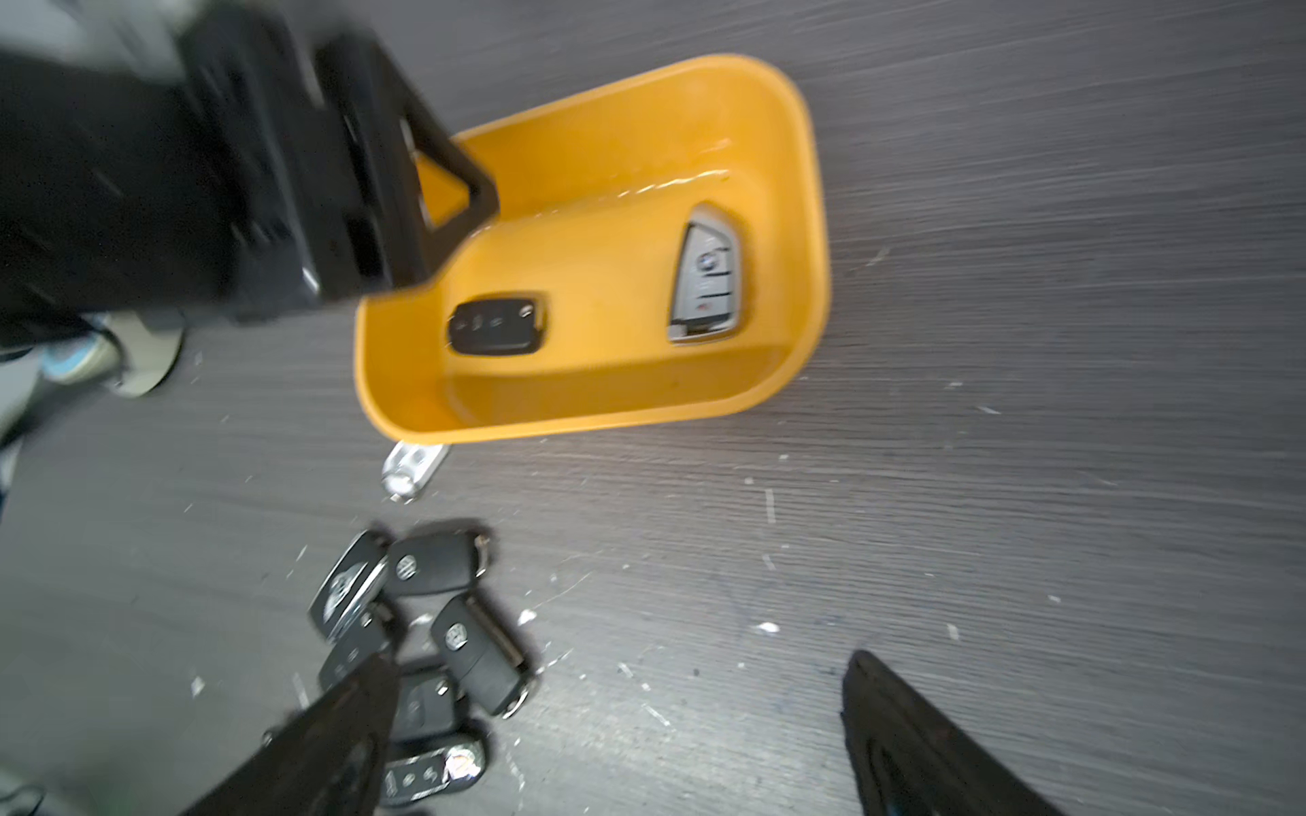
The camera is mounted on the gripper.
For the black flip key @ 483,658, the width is 4.0 cm.
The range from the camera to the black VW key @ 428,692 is 27.0 cm.
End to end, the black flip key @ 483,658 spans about 6.8 cm.
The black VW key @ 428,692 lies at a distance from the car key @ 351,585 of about 8.5 cm.
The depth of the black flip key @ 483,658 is 26.2 cm.
